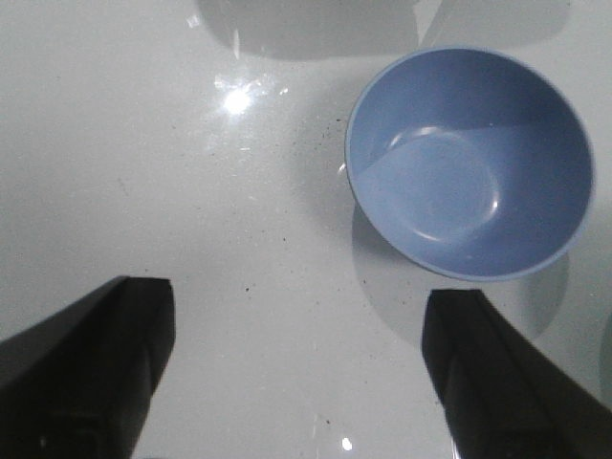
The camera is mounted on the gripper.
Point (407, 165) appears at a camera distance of 0.310 meters.
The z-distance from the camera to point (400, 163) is 0.310 meters.
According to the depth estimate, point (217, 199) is 0.300 meters from the camera.
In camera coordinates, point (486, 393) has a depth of 0.078 meters.
